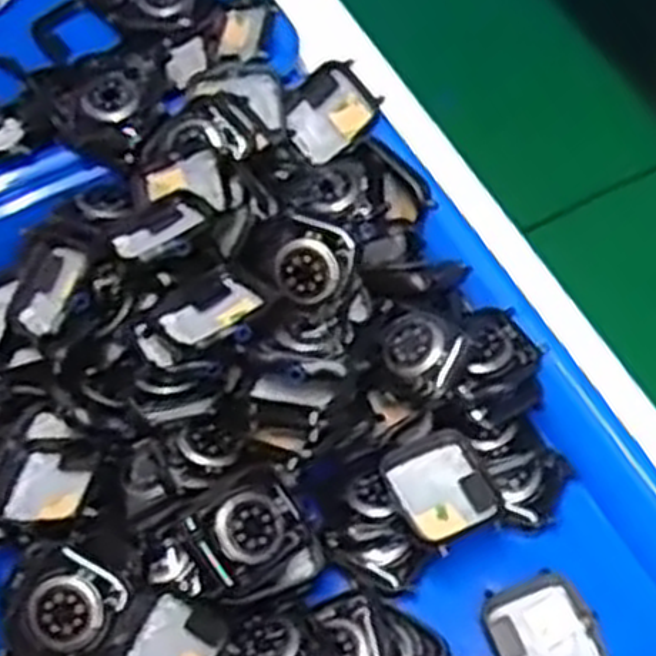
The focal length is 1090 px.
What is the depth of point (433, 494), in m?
0.408
